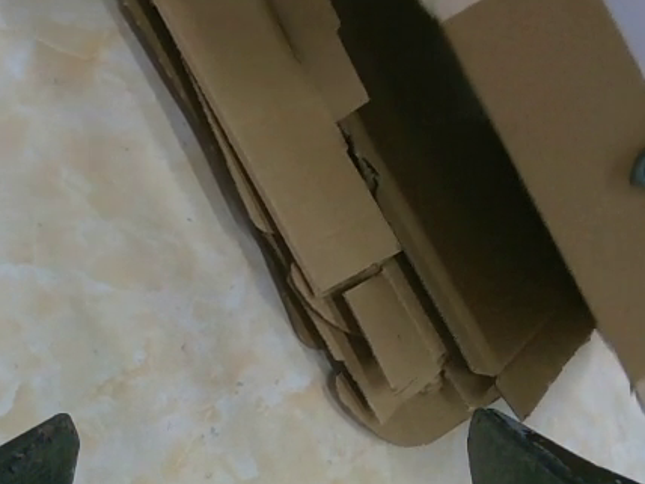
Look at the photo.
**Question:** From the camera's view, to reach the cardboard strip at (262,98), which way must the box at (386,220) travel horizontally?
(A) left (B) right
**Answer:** A

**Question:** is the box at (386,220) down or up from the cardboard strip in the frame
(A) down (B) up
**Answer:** A

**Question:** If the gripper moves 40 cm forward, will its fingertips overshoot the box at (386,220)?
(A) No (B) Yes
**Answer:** B

